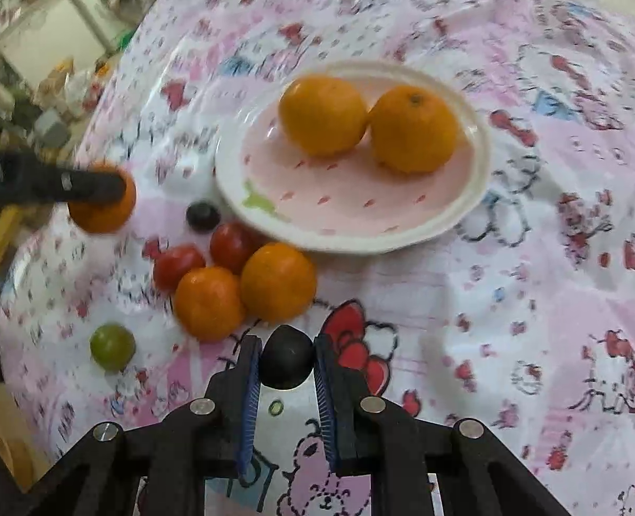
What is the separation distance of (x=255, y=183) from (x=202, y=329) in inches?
4.32

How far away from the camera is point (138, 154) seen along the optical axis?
0.845 feet

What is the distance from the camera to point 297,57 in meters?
0.29

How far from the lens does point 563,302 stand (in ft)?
0.51

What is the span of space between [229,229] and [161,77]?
238 mm

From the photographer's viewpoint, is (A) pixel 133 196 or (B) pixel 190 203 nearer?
(A) pixel 133 196

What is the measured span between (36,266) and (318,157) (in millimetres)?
276

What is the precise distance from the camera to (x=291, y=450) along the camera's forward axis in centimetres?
14.0

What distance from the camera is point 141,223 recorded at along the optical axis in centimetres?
22.8

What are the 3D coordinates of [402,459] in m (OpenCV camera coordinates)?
(0.018, 0.041, 0.055)

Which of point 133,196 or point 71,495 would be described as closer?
point 71,495

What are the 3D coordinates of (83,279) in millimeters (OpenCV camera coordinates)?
(-184, 16, 209)

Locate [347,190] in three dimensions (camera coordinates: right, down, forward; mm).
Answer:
(21, -47, 222)

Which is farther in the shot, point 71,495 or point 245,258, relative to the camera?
point 245,258

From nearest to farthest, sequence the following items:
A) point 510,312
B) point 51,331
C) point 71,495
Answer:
point 71,495, point 510,312, point 51,331

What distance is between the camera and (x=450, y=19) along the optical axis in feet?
0.90

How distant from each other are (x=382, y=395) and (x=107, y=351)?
0.16 metres

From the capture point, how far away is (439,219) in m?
0.18

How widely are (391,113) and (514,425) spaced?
0.19 meters

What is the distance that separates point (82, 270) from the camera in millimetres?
212

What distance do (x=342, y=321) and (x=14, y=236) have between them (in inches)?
59.88

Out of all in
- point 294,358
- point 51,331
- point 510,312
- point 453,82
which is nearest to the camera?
point 294,358

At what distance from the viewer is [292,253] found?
171 mm
